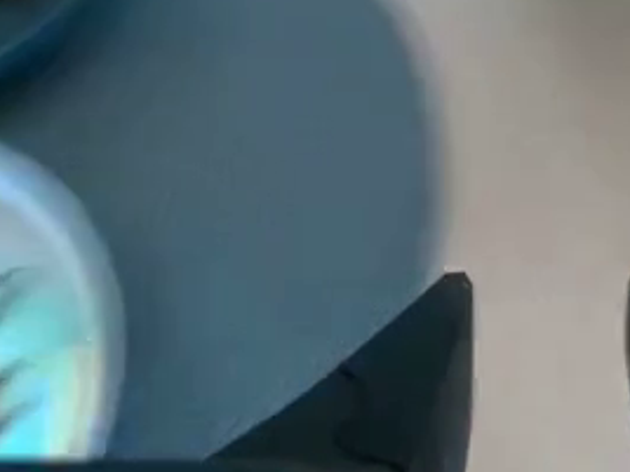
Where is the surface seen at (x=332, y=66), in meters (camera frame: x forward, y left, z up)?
(0.316, -0.008, 0.069)

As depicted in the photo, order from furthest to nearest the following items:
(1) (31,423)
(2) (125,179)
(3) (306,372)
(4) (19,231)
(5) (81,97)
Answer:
(5) (81,97), (2) (125,179), (4) (19,231), (3) (306,372), (1) (31,423)

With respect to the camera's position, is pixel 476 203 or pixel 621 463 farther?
pixel 476 203

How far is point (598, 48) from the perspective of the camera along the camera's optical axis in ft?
1.01

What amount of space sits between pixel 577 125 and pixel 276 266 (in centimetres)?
12.9

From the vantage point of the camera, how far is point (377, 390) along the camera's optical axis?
7.1cm

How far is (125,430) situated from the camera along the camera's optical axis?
0.841 ft

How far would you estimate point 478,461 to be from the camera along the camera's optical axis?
237mm

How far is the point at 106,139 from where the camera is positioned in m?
0.31

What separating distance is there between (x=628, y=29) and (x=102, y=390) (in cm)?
24.7

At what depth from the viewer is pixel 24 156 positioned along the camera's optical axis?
312 millimetres

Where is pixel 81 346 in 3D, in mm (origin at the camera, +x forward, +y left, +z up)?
(243, 66, -32)

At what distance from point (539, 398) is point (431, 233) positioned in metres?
0.07

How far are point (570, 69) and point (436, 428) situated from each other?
10.35 inches

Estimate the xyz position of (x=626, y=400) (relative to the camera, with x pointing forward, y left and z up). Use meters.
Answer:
(0.238, -0.101, -0.055)

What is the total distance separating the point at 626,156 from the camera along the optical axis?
280 millimetres

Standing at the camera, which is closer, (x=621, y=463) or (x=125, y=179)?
(x=621, y=463)

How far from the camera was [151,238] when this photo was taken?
28.8 cm

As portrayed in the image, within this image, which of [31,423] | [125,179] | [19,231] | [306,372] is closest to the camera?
[31,423]

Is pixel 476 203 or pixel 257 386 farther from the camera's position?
pixel 476 203

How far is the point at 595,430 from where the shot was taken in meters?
0.23

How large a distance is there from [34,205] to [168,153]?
0.05 metres

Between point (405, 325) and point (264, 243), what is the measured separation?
0.20m
